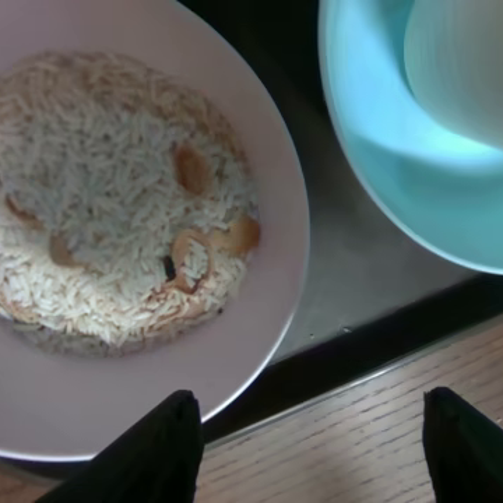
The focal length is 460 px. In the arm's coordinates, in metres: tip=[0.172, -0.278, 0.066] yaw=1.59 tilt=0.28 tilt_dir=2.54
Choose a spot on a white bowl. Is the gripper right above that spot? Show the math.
White bowl: at (25, 404)
Spot straight below the gripper: (272, 302)
Error right in the image ≈ -0.073 m
Error up in the image ≈ -0.018 m
Image right, in the arm's axes = (cos(yaw), sin(yaw)) = (cos(1.59), sin(1.59)) = (-0.019, 1.000)
Image up, in the arm's axes = (-sin(yaw), cos(yaw)) = (-1.000, -0.019)
Move = error right × image right + error up × image up = -0.073 × (-0.019, 1.000) + (-0.018) × (-1.000, -0.019) = (0.019, -0.073) m
New position = tip + move = (0.172, -0.278) + (0.019, -0.073) = (0.191, -0.351) m
Distance to move = √(0.019² + (-0.073)²) = 0.075 m
Lined up (within 0.02 m)? 0.075 ≥ 0.02, so no
